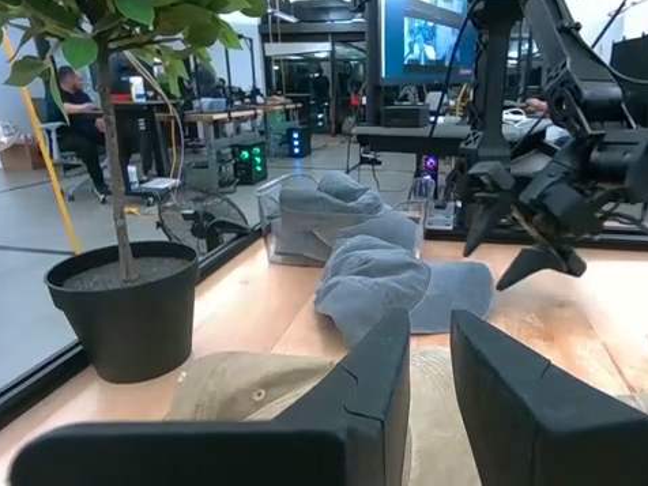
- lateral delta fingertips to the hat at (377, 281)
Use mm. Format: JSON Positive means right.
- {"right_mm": -17}
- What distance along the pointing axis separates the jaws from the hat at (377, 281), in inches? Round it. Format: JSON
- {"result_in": 13}
